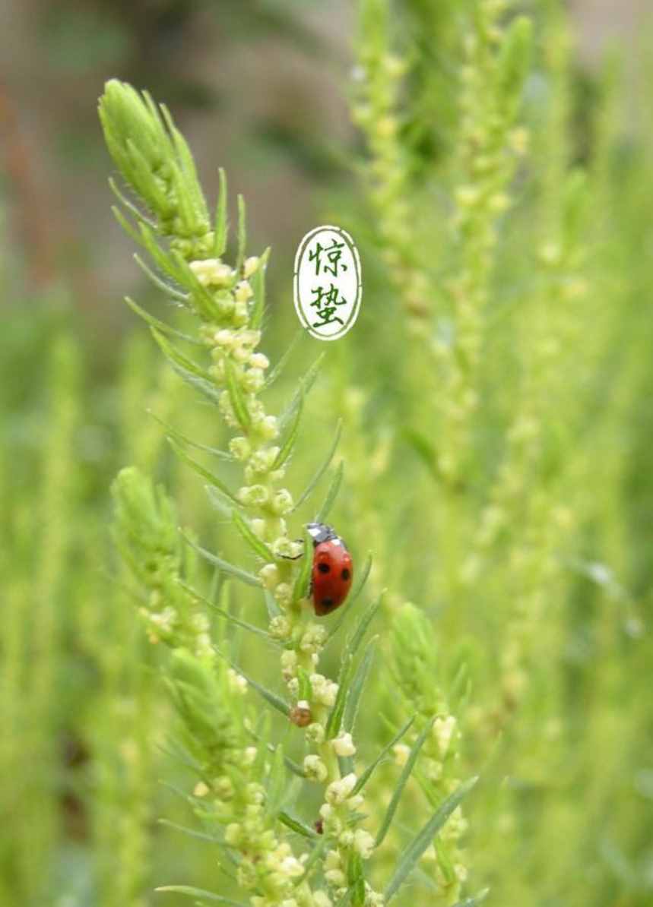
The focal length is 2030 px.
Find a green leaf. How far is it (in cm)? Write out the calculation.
Position in the image: (402, 784)
Edges: (376, 845), (429, 721)
Size in the image = sqrt((429 - 376)^2 + (845 - 721)^2) = 135 px
Real size: about 1.0 cm
Depth = focal length * real size / size in the image = 2030 * 1.0 / 135 = 15.0 cm
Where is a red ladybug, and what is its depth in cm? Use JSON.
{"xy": [329, 569], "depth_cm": 16.8}
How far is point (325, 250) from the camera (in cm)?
17.9
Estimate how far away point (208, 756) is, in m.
0.154
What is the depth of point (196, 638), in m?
0.169
